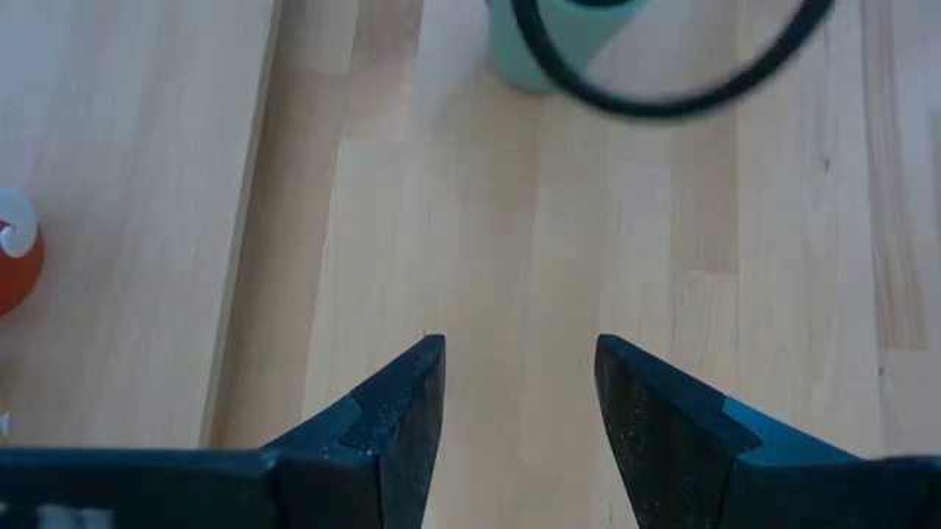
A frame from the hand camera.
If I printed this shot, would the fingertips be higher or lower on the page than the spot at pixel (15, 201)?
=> lower
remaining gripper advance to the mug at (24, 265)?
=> 14.2 centimeters
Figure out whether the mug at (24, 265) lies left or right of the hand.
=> left
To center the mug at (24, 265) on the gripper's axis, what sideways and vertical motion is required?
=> left by 25.3 centimeters, then down by 2.9 centimeters
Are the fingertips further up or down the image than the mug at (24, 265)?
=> down
